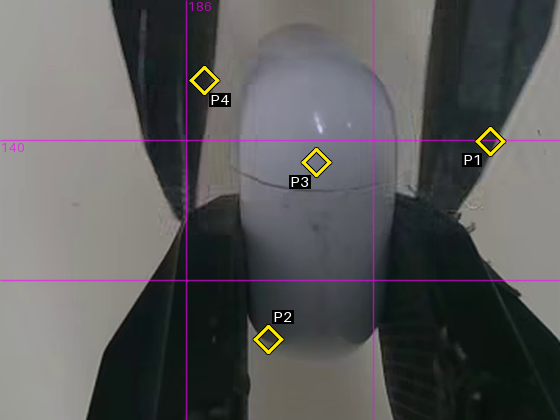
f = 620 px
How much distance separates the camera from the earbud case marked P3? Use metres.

0.073

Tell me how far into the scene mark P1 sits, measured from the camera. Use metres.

0.095

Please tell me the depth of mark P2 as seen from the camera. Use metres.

0.084

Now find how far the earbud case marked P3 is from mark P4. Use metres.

0.040

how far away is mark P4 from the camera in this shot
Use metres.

0.105

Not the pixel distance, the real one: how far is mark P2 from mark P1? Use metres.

0.045

